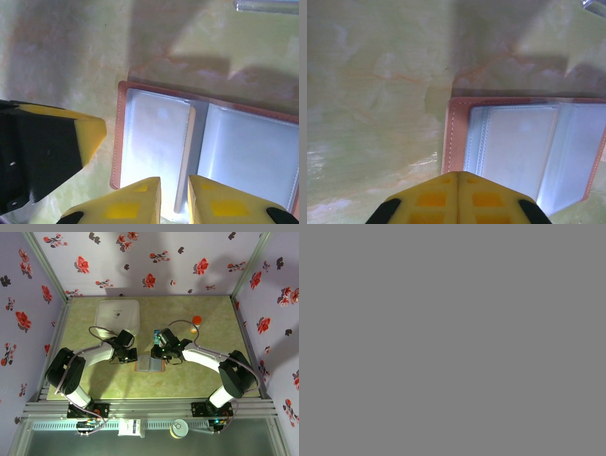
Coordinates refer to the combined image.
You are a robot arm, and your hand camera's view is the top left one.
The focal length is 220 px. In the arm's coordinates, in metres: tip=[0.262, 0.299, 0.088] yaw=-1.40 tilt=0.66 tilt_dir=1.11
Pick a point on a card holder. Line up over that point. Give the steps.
Card holder: pixel (252, 157)
Going straight down, the gripper lands at: (222, 150)
Gap right in the image ≈ 0.019 m
Gap up in the image ≈ -0.002 m
Image right, in the arm's axes = (cos(yaw), sin(yaw)) = (cos(-1.40), sin(-1.40)) = (0.170, -0.985)
Image up, in the arm's axes = (-sin(yaw), cos(yaw)) = (0.985, 0.170)
Move = gap right * image right + gap up * image up = 0.019 * (0.170, -0.985) + (-0.002) * (0.985, 0.170) = (0.001, -0.019) m
New position = tip + move = (0.262, 0.299) + (0.001, -0.019) = (0.263, 0.280) m
Distance to move = sqrt(0.001^2 + (-0.019)^2) = 0.019 m
Lined up before moving (within 0.02 m)? 0.019 < 0.02, so yes
